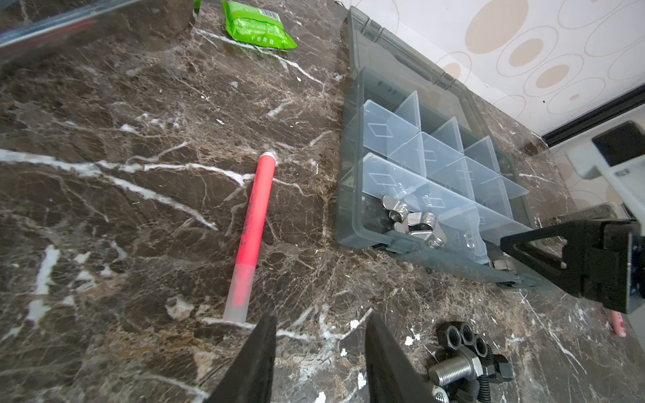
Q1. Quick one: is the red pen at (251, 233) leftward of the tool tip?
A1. Yes

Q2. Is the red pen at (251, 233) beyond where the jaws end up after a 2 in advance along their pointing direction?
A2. Yes

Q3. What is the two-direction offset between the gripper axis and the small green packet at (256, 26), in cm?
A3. Left by 7 cm, up by 14 cm

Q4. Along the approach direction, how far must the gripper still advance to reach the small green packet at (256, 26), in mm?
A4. Around 253 mm

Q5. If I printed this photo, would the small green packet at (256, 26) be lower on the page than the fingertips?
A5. No

